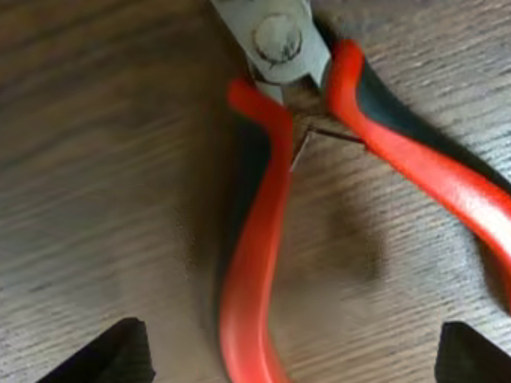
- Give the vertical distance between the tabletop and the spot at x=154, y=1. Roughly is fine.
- 0 centimetres
